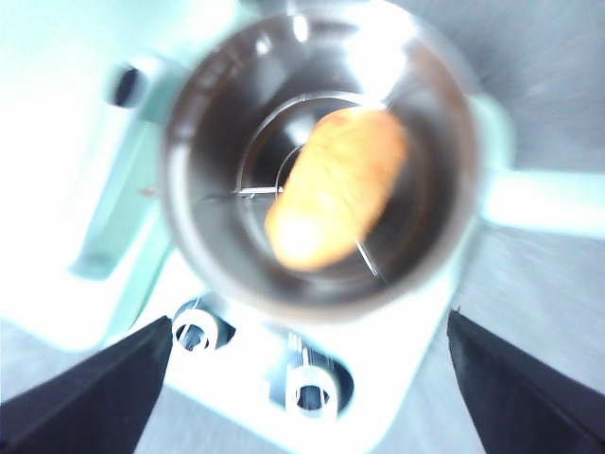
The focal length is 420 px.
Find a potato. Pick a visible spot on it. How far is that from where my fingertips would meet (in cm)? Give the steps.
Where the fingertips would meet: pixel (313, 327), depth: about 12.3 cm
Potato: pixel (333, 200), depth: about 20.3 cm
Forward = object depth - fingertip depth = 20.3 - 12.3 = 8.0 cm
Right of the fingertips: about 1.0 cm
Down from the fingertips: about -4.1 cm
Distance = sqrt(forward^2 + right^2 + down^2) = sqrt(8.0^2 + 1.0^2 + (-4.1)^2) = 9.0 cm
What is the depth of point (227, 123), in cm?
22.9
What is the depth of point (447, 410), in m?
0.328
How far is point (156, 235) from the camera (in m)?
0.292
